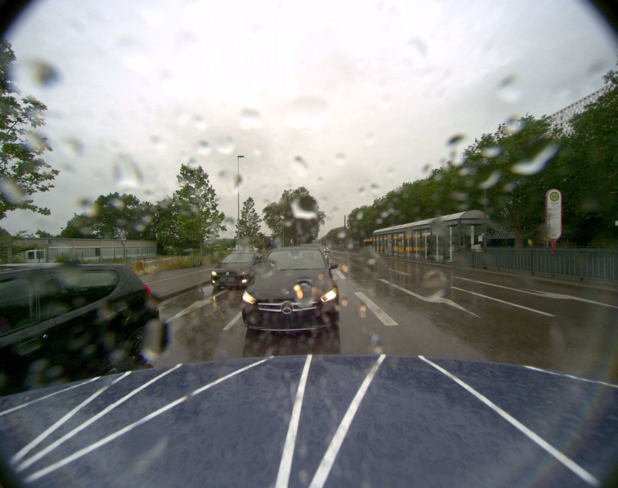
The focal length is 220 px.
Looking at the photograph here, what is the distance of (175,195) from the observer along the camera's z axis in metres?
18.1

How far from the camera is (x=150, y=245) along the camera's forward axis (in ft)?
175

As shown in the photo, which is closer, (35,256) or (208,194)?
(208,194)

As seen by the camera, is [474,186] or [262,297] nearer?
[262,297]

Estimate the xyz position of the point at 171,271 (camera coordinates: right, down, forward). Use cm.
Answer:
(-882, 157, 1375)

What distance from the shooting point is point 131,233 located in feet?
188

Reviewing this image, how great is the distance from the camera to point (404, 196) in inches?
2061

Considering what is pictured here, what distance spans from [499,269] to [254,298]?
10898mm

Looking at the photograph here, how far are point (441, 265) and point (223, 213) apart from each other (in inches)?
718

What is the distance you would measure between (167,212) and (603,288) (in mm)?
67564

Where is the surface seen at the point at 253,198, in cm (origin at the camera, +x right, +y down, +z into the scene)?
(-779, -657, 2966)

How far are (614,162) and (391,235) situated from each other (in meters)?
18.0

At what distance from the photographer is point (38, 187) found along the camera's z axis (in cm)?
774

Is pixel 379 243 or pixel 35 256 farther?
pixel 35 256

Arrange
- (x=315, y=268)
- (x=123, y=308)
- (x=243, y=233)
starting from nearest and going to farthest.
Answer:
(x=123, y=308) < (x=315, y=268) < (x=243, y=233)

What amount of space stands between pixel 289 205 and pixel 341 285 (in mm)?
48705

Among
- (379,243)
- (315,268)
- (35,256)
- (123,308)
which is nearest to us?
(123,308)

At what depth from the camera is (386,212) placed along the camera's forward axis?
64.1 metres

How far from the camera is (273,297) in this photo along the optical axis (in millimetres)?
3499

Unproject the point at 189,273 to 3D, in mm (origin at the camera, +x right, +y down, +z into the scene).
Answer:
(-7016, 1600, 12612)

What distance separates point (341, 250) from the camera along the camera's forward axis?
55085mm

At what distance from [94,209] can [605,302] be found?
7787cm

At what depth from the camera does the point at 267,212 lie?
65.2 meters
